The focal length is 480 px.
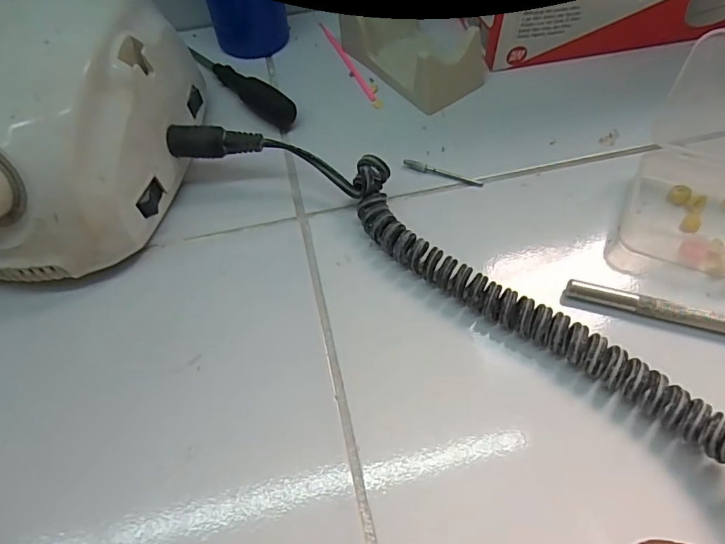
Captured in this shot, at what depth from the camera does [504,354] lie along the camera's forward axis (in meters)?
0.206

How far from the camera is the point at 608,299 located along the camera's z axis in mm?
211

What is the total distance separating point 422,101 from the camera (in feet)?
0.932

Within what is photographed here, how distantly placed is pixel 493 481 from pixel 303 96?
24.1 cm

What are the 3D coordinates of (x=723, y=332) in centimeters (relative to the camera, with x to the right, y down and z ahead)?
(15.1, 2.5, 20.1)

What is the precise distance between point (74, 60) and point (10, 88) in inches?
1.05

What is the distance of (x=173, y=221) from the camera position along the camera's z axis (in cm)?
24.9

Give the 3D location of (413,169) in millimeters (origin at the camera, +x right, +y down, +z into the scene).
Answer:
(28, -56, 263)

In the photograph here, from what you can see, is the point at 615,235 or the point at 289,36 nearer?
the point at 615,235

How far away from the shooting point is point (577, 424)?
18.8 centimetres

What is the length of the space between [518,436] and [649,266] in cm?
10.7

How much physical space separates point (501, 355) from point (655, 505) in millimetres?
74

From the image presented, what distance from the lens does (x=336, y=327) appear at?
0.216 m

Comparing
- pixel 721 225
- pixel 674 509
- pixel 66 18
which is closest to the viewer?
pixel 674 509

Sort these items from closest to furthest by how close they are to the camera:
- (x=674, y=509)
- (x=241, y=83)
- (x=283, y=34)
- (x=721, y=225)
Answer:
(x=674, y=509) → (x=721, y=225) → (x=241, y=83) → (x=283, y=34)

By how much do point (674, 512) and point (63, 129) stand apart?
0.891ft

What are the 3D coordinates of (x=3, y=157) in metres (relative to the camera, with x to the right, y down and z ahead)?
(-0.140, -0.045, 0.188)

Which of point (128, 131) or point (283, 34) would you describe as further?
point (283, 34)

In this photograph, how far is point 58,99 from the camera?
0.194m

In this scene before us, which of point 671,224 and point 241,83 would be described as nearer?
point 671,224

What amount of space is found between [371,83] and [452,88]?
5.2 cm

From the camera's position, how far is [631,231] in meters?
0.236

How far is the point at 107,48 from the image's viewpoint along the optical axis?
21.1 centimetres
